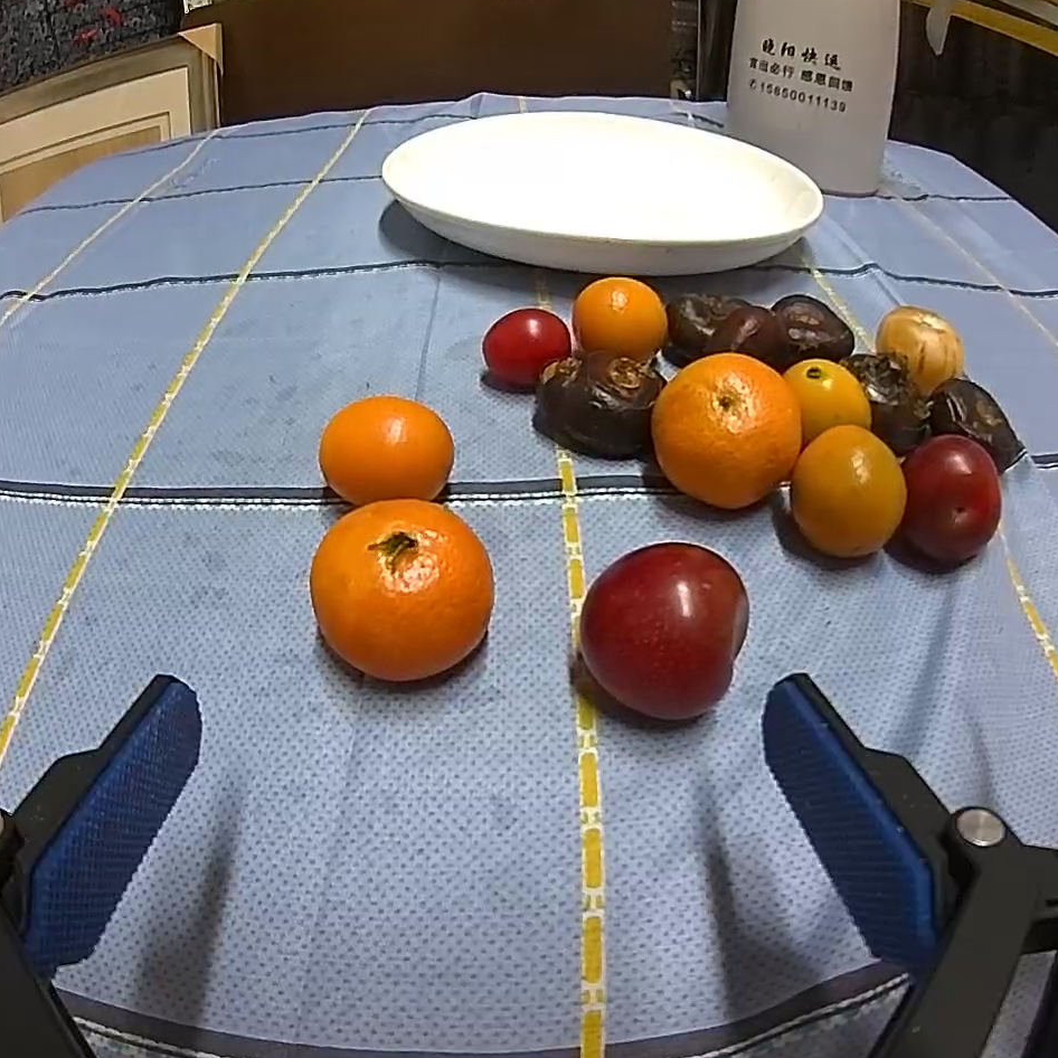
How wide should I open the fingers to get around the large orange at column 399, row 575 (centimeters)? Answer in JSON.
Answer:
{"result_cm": 4.2}
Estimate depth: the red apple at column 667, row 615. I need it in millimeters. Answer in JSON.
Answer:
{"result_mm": 143}
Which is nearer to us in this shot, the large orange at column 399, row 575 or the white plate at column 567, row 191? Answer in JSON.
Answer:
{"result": "large orange"}
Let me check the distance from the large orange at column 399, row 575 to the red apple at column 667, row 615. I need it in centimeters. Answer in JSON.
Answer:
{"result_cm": 5.9}
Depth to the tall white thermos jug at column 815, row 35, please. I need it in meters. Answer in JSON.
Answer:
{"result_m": 0.376}
